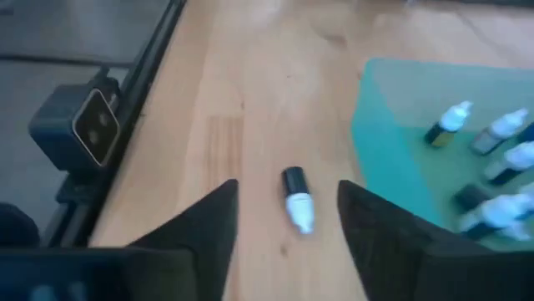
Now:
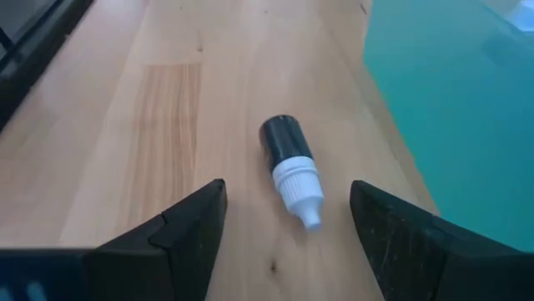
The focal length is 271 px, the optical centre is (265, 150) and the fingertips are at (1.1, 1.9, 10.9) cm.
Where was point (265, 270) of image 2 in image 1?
[280, 250]
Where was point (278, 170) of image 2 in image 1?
[289, 199]
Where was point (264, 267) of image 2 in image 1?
[277, 249]
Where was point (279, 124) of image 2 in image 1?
[292, 172]
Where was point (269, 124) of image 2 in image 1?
[286, 171]
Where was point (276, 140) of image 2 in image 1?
[290, 182]
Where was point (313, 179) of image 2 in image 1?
[310, 206]
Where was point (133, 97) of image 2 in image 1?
[203, 142]
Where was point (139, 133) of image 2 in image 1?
[207, 168]
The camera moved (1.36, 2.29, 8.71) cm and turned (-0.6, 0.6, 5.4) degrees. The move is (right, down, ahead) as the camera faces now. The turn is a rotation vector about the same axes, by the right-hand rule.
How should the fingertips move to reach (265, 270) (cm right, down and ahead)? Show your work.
In image 1: (280, 250)
Lens distortion: small
With the camera's turn undone = (280, 250) rotated by (0.6, -0.6, -5.4) degrees = (286, 245)
Parallax in y = 245 - 270 = -25 px
Pixels from centre = 245 - 150 = 95 px
Depth = (focal length × move down - pixels from centre × move ahead) / parallax = (271 × 2.29 - 95 × 8.71) / (-25) = (620.59 - 827.45) / (-25) = -206.86 / (-25) = 8.3 cm
Right of the camera = (x - centre x) × depth / focal length = (265 - 265) × 8.3 / 271 = 0.0 cm
Down from the camera = (y - centre y) × depth / focal length = (270 - 150) × 8.3 / 271 = 3.7 cm
Offset = (right, down, depth) - fingertips = (0.0, 3.7, 8.3) - (1.1, 1.9, 10.9) = (-1.1, 1.8, -2.6) cm
Would the fingertips close on that exact spot? maybe
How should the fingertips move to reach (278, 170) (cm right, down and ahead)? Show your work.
In image 1: (289, 199)
Lens distortion: small
With the camera's turn undone = (289, 199) rotated by (0.6, -0.6, -5.4) degrees = (290, 194)
Parallax in y = 194 - 170 = 24 px
Pixels from centre = 194 - 150 = 44 px
Depth = (focal length × move down - pixels from centre × move ahead) / parallax = (271 × 2.29 - 44 × 8.71) / 24 = (620.59 - 383.24) / 24 = 237.35 / 24 = 9.9 cm
Right of the camera = (x - centre x) × depth / focal length = (278 - 265) × 9.9 / 271 = 0.5 cm
Down from the camera = (y - centre y) × depth / focal length = (170 - 150) × 9.9 / 271 = 0.7 cm
Offset = (right, down, depth) - fingertips = (0.5, 0.7, 9.9) - (1.1, 1.9, 10.9) = (-0.6, -1.2, -1.0) cm
Would the fingertips close on that exact spot? maybe
